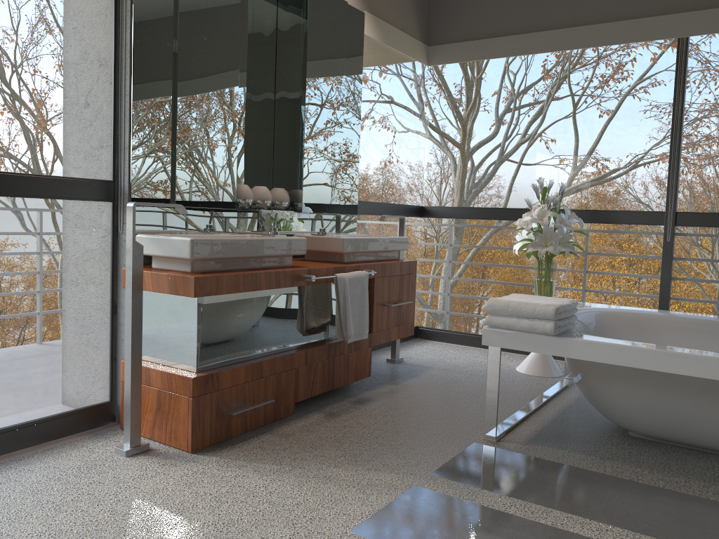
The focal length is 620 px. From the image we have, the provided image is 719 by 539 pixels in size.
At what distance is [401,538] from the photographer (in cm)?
188

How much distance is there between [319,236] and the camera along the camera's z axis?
3.45m

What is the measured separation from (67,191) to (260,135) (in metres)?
1.37

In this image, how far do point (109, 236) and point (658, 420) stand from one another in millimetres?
5338

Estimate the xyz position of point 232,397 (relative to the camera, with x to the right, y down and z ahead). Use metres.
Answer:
(-0.54, 0.57, 2.65)

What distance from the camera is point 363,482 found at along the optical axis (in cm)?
227

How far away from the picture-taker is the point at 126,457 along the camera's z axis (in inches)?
94.8

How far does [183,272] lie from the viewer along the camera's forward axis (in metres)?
2.58

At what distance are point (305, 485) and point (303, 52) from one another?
8.06 feet

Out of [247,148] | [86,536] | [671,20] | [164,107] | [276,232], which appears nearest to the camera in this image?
[86,536]

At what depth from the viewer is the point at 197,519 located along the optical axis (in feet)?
6.38

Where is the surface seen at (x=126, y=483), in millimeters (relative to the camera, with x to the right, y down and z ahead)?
(-820, 772, 2186)

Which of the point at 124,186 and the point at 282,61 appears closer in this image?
the point at 124,186

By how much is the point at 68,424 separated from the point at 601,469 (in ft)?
7.18

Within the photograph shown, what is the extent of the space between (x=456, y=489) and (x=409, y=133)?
5.43 meters

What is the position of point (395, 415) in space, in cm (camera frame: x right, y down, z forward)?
(18, 75, 305)

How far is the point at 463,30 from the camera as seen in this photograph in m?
4.75

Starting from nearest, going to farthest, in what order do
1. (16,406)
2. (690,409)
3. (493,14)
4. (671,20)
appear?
(690,409) < (671,20) < (493,14) < (16,406)

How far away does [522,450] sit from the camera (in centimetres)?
265

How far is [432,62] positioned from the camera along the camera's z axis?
4884mm

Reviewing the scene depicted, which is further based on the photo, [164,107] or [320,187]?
[320,187]

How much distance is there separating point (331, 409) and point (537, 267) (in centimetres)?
173

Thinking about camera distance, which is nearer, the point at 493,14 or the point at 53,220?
the point at 493,14
